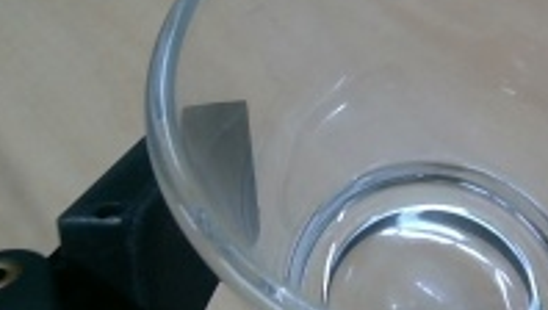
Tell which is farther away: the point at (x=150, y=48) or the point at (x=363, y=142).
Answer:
the point at (x=150, y=48)
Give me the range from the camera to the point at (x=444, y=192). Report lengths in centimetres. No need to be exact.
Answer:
about 16 centimetres
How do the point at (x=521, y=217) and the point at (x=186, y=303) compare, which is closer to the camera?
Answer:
the point at (x=186, y=303)
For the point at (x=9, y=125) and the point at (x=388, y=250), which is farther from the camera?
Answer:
the point at (x=9, y=125)
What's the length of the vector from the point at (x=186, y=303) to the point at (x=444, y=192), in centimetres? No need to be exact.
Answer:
about 9 centimetres
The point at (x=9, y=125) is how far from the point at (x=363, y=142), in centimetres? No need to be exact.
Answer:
about 28 centimetres
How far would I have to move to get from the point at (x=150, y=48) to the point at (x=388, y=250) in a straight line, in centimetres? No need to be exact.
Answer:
about 28 centimetres
